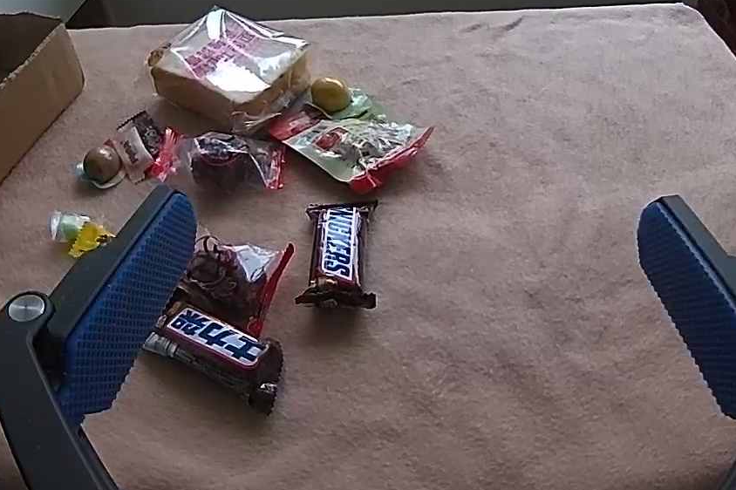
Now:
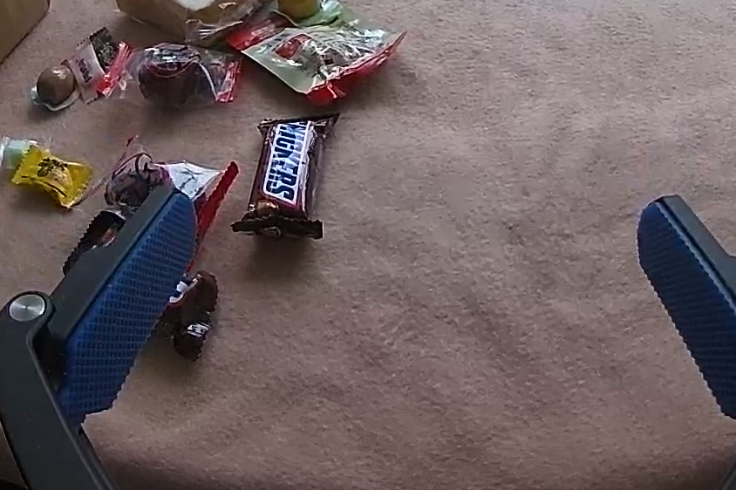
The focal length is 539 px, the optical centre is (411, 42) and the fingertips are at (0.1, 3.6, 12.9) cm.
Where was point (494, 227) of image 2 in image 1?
[518, 296]
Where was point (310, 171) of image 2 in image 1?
[359, 251]
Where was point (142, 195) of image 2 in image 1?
[211, 271]
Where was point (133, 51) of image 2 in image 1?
[180, 137]
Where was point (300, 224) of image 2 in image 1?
[356, 297]
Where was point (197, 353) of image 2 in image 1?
[269, 408]
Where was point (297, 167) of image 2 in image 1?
[349, 249]
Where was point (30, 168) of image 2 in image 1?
[87, 243]
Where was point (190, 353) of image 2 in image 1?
[263, 408]
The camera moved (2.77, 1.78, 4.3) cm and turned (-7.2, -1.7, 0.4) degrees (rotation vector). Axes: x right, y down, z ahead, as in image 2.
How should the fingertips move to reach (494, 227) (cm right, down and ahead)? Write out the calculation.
Same point in image 1: (518, 296)
Lens distortion: too large to triangulate
Depth ≈ 22.3 cm
Right of the camera ≈ 3.6 cm
Down from the camera ≈ 8.1 cm
Offset = (right, down, depth) − fingertips = (3.6, 8.1, 22.3) − (0.1, 3.6, 12.9) = (3.5, 4.5, 9.4) cm
Between the fingers? no
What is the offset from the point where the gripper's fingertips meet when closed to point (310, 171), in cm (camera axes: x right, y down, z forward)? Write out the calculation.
Same point in image 1: (359, 251)
Lens distortion: small
With the camera's turn undone = (359, 251) rotated by (7.2, 1.7, -0.4) degrees = (378, 176)
Disparity in x = 378 − 310 = 68 px
Pixels from centre = 378 − 411 = -33 px
Depth = (focal length × move right − pixels from centre × move ahead) ÷ disparity = (539 × 2.77 − (-33) × 4.3) ÷ 68 = (1493.03 − (-141.9)) ÷ 68 = 1634.93 ÷ 68 = 24.0 cm
Right of the camera ≈ -4.7 cm
Down from the camera ≈ 6.0 cm
Offset = (right, down, depth) − fingertips = (-4.7, 6.0, 24.0) − (0.1, 3.6, 12.9) = (-4.8, 2.4, 11.1) cm
Between the fingers? no
